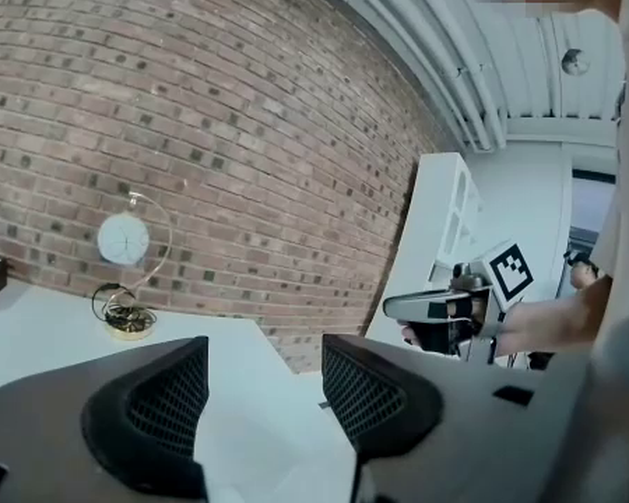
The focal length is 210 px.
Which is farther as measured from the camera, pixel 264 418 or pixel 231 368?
pixel 231 368

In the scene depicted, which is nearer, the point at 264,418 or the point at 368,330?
the point at 264,418

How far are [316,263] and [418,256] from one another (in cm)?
63.6

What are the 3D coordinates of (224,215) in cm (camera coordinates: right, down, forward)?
(-32.2, -12.8, 70.5)

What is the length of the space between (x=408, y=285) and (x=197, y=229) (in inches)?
45.84

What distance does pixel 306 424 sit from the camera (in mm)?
470

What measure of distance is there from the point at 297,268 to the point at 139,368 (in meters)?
0.925

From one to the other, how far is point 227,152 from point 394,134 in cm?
104.5

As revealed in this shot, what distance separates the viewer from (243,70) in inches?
23.38

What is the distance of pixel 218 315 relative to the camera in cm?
78.8

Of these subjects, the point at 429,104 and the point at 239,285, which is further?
the point at 429,104

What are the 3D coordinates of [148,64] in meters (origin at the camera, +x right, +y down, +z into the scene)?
(-0.505, -0.609, 0.394)

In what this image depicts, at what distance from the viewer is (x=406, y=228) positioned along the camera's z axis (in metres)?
1.329

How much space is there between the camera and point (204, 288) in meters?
0.726

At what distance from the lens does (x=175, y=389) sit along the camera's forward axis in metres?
0.061

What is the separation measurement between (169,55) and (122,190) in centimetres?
49.9

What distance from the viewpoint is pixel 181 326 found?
0.615m

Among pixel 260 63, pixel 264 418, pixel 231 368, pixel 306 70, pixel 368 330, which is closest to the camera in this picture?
pixel 264 418

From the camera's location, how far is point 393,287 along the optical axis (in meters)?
1.319

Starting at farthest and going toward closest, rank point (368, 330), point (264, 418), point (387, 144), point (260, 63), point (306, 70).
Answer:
1. point (368, 330)
2. point (387, 144)
3. point (306, 70)
4. point (260, 63)
5. point (264, 418)

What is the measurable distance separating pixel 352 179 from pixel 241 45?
0.788m

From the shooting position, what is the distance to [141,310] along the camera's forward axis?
52.4 cm

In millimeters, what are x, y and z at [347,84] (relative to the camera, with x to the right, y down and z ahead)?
(201, -829, 895)
